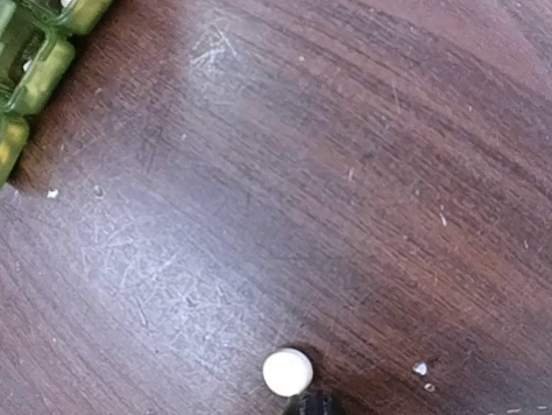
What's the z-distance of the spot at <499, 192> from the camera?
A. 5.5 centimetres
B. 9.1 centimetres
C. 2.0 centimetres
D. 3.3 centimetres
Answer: B. 9.1 centimetres
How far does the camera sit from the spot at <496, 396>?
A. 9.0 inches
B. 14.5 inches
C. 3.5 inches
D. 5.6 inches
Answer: C. 3.5 inches
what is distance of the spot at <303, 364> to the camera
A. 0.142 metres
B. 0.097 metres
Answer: B. 0.097 metres
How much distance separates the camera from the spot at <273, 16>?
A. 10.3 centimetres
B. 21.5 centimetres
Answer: A. 10.3 centimetres
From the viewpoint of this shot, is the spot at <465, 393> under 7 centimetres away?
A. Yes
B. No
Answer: B. No
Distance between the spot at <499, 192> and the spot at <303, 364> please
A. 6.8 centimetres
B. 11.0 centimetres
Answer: A. 6.8 centimetres
